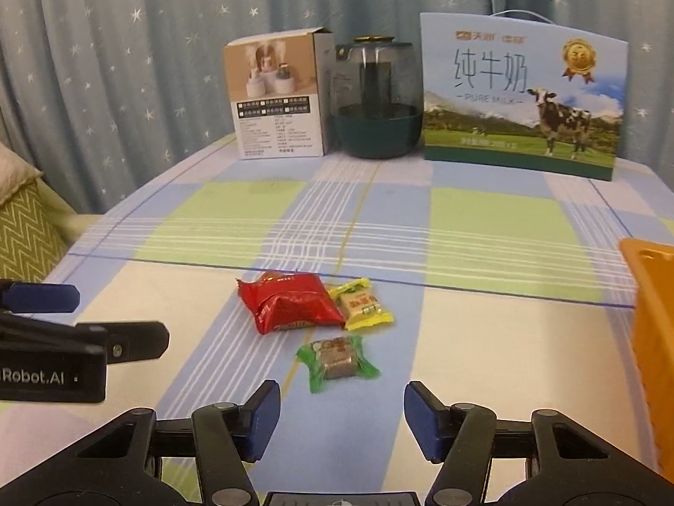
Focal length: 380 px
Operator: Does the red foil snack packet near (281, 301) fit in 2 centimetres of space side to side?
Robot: nope
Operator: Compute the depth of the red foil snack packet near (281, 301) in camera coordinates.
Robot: 24.0 centimetres
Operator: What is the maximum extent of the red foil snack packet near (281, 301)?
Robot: 5.6 centimetres
